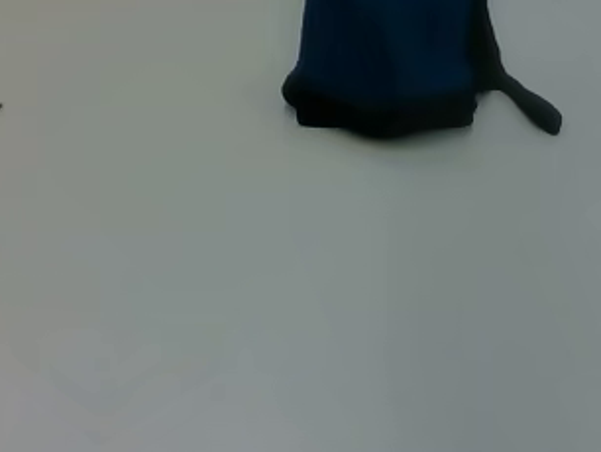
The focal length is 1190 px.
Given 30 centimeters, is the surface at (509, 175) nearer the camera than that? No
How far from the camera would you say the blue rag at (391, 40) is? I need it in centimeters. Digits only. 58.8
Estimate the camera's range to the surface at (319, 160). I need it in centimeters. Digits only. 57.0
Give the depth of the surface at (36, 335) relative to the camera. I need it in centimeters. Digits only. 52.6
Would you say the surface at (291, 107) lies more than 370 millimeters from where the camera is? Yes
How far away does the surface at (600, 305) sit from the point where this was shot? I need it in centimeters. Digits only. 52.4
